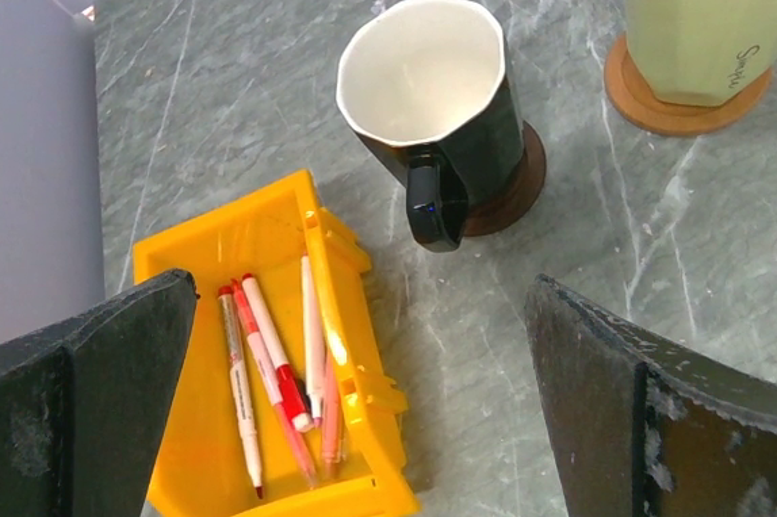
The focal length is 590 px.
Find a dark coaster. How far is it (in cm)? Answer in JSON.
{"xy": [511, 205], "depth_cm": 34.4}
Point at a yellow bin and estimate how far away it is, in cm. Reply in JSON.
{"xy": [252, 236], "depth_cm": 35.6}
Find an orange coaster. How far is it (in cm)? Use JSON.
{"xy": [670, 119], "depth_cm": 33.6}
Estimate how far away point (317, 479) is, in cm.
33.0
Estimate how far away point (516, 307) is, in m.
0.333
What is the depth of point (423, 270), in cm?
36.2
